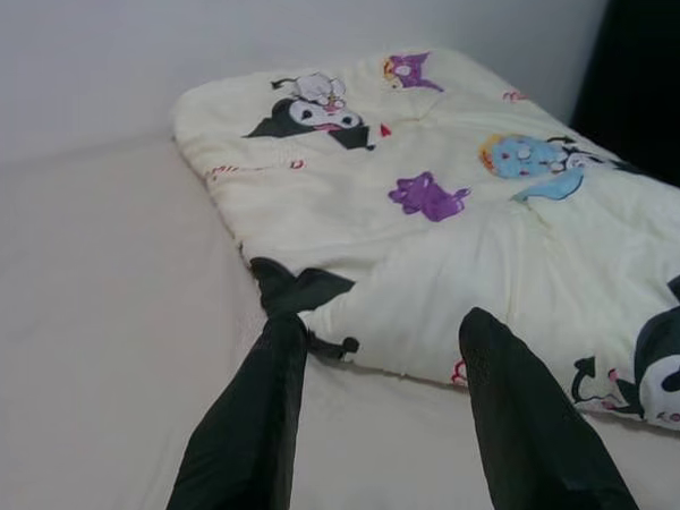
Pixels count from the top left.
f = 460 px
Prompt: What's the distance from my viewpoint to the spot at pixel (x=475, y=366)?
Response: 9.5 centimetres

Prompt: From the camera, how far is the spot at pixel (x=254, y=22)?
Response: 81.0 centimetres

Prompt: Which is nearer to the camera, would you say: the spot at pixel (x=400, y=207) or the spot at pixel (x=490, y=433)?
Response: the spot at pixel (x=490, y=433)

